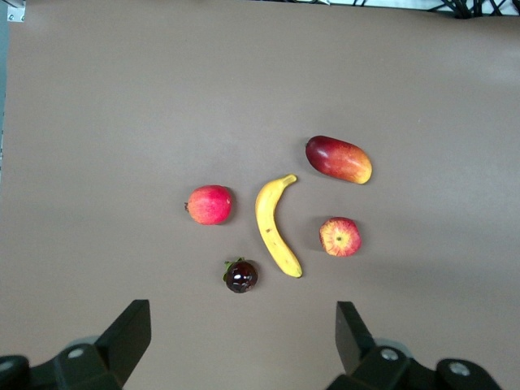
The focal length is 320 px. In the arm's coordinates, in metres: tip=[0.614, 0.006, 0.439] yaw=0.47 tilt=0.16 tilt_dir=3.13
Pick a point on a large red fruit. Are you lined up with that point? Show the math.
Large red fruit: at (208, 205)
Going straight down, the gripper lands at: (291, 227)
Offset right in the image ≈ -0.140 m
Offset up in the image ≈ 0.047 m
Image right, in the arm's axes = (cos(yaw), sin(yaw)) = (cos(0.47), sin(0.47)) = (0.892, 0.453)
Image up, in the arm's axes = (-sin(yaw), cos(yaw)) = (-0.453, 0.892)
Move = offset right × image right + offset up × image up = -0.140 × (0.892, 0.453) + 0.047 × (-0.453, 0.892) = (-0.146, -0.021) m
New position = tip + move = (0.614, 0.006) + (-0.146, -0.021) = (0.468, -0.015) m
Distance to move = √((-0.146)² + (-0.021)²) = 0.148 m
Lined up (within 0.02 m)? 0.148 ≥ 0.02, so no
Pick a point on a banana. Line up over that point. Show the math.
Banana: at (268, 198)
Going straight down, the gripper lands at: (291, 227)
Offset right in the image ≈ -0.037 m
Offset up in the image ≈ 0.057 m
Image right, in the arm's axes = (cos(yaw), sin(yaw)) = (cos(0.47), sin(0.47)) = (0.892, 0.453)
Image up, in the arm's axes = (-sin(yaw), cos(yaw)) = (-0.453, 0.892)
Move = offset right × image right + offset up × image up = -0.037 × (0.892, 0.453) + 0.057 × (-0.453, 0.892) = (-0.059, 0.034) m
New position = tip + move = (0.614, 0.006) + (-0.059, 0.034) = (0.555, 0.040) m
Distance to move = √((-0.059)² + 0.034²) = 0.068 m
Lined up already (within 0.02 m)? 0.068 ≥ 0.02, so no
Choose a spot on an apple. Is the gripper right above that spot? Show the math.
Apple: at (340, 239)
Going straight down, the gripper lands at: (291, 227)
Offset right in the image ≈ 0.085 m
Offset up in the image ≈ -0.014 m
Image right, in the arm's axes = (cos(yaw), sin(yaw)) = (cos(0.47), sin(0.47)) = (0.892, 0.453)
Image up, in the arm's axes = (-sin(yaw), cos(yaw)) = (-0.453, 0.892)
Move = offset right × image right + offset up × image up = 0.085 × (0.892, 0.453) + (-0.014) × (-0.453, 0.892) = (0.082, 0.026) m
New position = tip + move = (0.614, 0.006) + (0.082, 0.026) = (0.696, 0.032) m
Distance to move = √(0.082² + 0.026²) = 0.086 m
Lined up (within 0.02 m)? 0.086 ≥ 0.02, so no
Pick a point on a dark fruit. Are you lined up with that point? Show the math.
Dark fruit: at (240, 276)
Going straight down, the gripper lands at: (291, 227)
Offset right in the image ≈ -0.091 m
Offset up in the image ≈ -0.084 m
Image right, in the arm's axes = (cos(yaw), sin(yaw)) = (cos(0.47), sin(0.47)) = (0.892, 0.453)
Image up, in the arm's axes = (-sin(yaw), cos(yaw)) = (-0.453, 0.892)
Move = offset right × image right + offset up × image up = -0.091 × (0.892, 0.453) + (-0.084) × (-0.453, 0.892) = (-0.043, -0.116) m
New position = tip + move = (0.614, 0.006) + (-0.043, -0.116) = (0.571, -0.110) m
Distance to move = √((-0.043)² + (-0.116)²) = 0.124 m
Lined up (within 0.02 m)? 0.124 ≥ 0.02, so no
